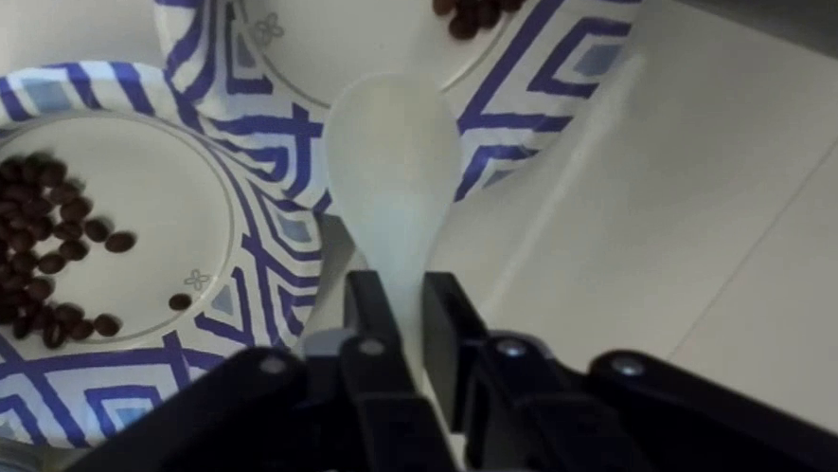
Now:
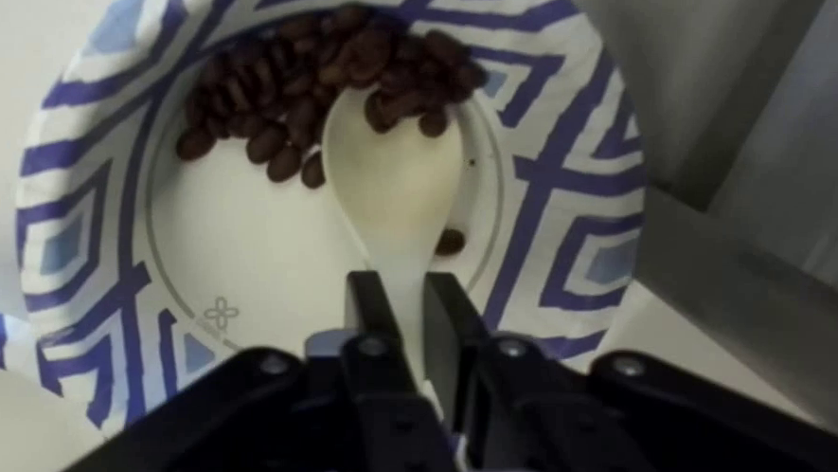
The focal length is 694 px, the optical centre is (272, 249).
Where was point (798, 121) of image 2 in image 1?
out of view
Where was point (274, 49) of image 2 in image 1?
out of view
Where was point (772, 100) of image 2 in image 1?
out of view
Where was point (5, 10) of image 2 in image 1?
out of view
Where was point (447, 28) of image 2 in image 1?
out of view
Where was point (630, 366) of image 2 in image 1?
on the gripper
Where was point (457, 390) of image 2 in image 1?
on the gripper
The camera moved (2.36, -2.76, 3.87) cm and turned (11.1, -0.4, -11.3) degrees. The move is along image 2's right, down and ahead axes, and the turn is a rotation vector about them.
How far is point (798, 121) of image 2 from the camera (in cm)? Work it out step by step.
Match in image 1: out of view, so can't triangulate
Depth by eye ≈ 18.1 cm
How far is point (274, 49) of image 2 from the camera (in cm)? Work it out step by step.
Match in image 1: out of view, so can't triangulate
Depth by eye ≈ 16.2 cm
